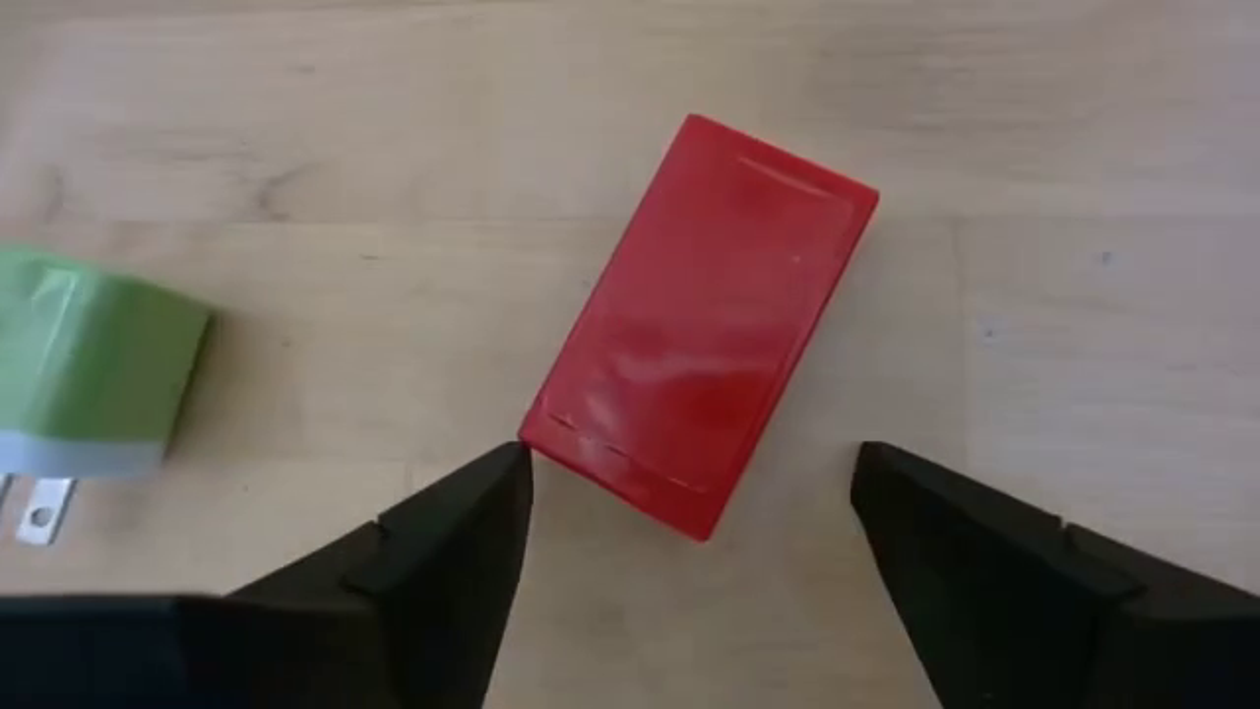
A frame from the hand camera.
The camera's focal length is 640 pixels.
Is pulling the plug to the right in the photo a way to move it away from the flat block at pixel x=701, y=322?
No
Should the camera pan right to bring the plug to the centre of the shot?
No
